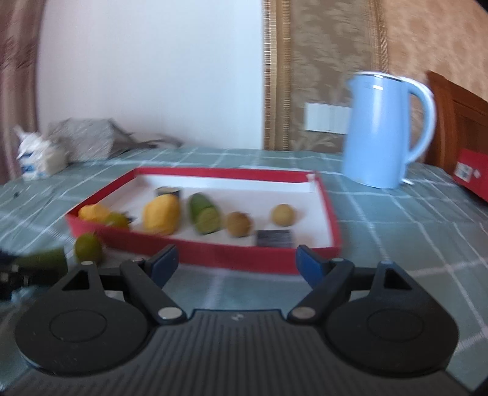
teleop here, will the green fruit at (204, 213) fit between the pads at 1 centimetre open? Reply YES or NO. NO
Please compare the blue kettle and the large yellow pepper-like fruit at (161, 213) and say which is nearer to the camera. large yellow pepper-like fruit
Could you estimate how far the green fruit at (204, 213) is from the camera? Use centimetres. Digits only. 25.3
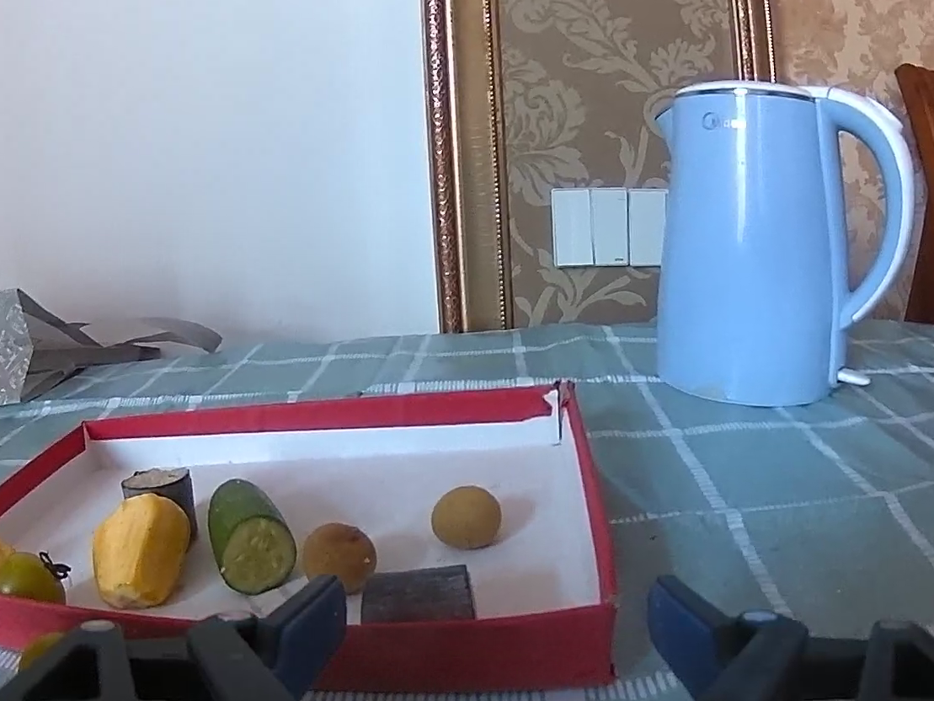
Please compare the blue kettle and the dark block and say which is nearer to the camera. dark block
Could you estimate how far the green fruit at (27, 577) is from the camera? Use centimetres. Digits only. 20.1
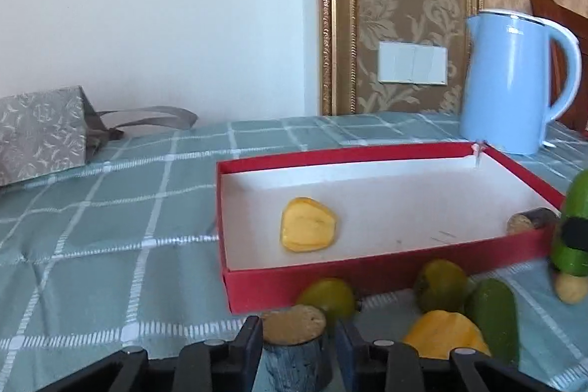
Please compare the grey paper bag and the yellow fruit at (307, 222) and say which is nearer to the camera. yellow fruit
Could you estimate how far the blue kettle is from the camera? Use centimetres. Digits only. 50.6
